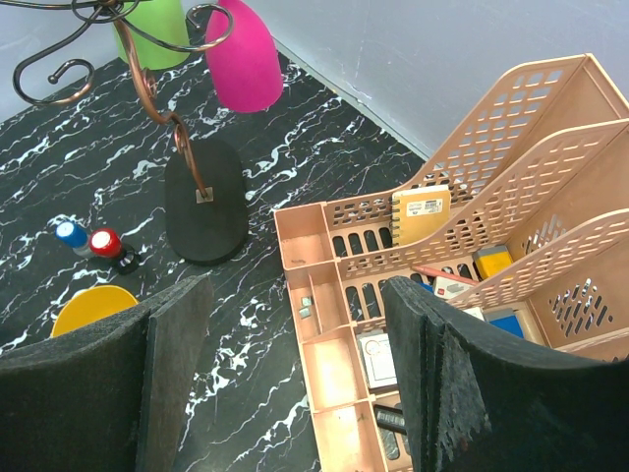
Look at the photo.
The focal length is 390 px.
Prompt: depth of point (x=513, y=177)
(A) 15 inches
(B) 10 inches
(C) 23 inches
Response: A

Prompt: Please give distance of point (x=311, y=447) from point (x=587, y=23).
(A) 22 inches
(B) 40 inches
Response: A

Prompt: Which is nearer to us in this shot, point (x=504, y=38) or point (x=122, y=240)?
(A) point (x=122, y=240)
(B) point (x=504, y=38)
Response: B

Prompt: Is point (x=587, y=23) less than 34 inches out from the lens?
(A) No
(B) Yes
Response: B

Prompt: Tell me the distance from the camera to point (x=414, y=333).
(A) 4 inches
(B) 8 inches
Response: A

Prompt: Depth estimate for point (x=296, y=340), please.
(A) 20 inches
(B) 65 inches
(C) 11 inches
(D) 36 inches
Response: A

Prompt: So how far away from us is point (x=311, y=447) in this picture?
(A) 18 inches
(B) 8 inches
Response: A

Prompt: Give the 3D distance separating point (x=504, y=38) and point (x=296, y=340).
(A) 10 inches
(B) 18 inches
Response: B

